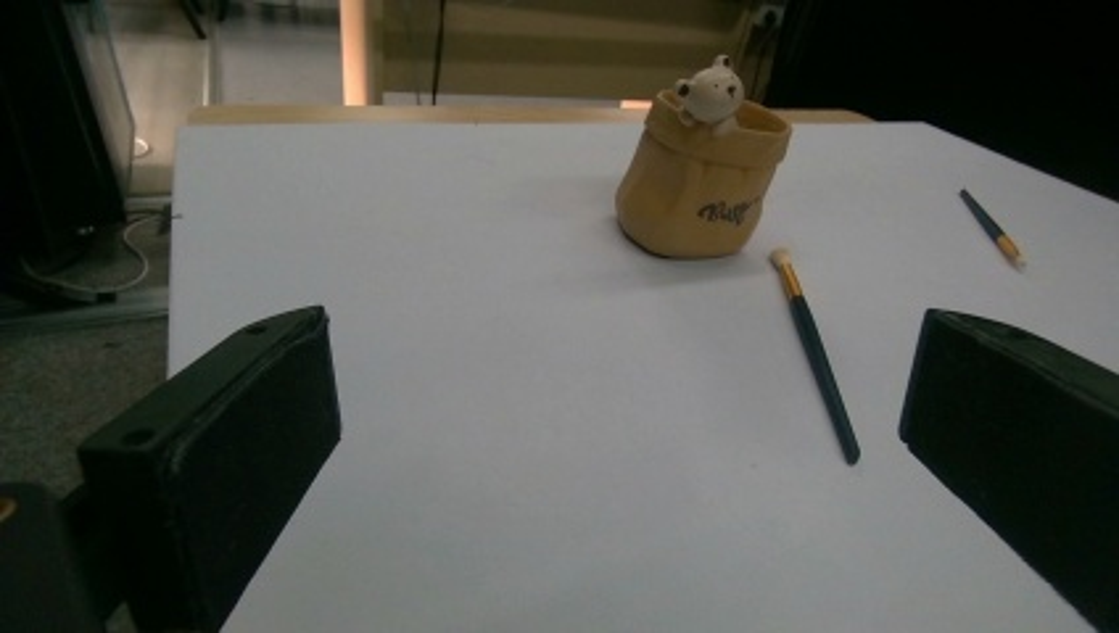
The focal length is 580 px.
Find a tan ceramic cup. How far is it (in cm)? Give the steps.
Pixel: (690, 196)
Opposite edges: (636, 151), (761, 201)
Apparent size = √((761 - 636)² + (201 - 151)²) = 135 px
Physical size ≈ 7.5 cm
Depth = focal length × physical size / apparent size = 580 × 7.5 / 135 = 32.2 cm
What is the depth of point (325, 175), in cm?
34.1
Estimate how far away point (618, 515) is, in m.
0.186
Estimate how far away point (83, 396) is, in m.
1.018
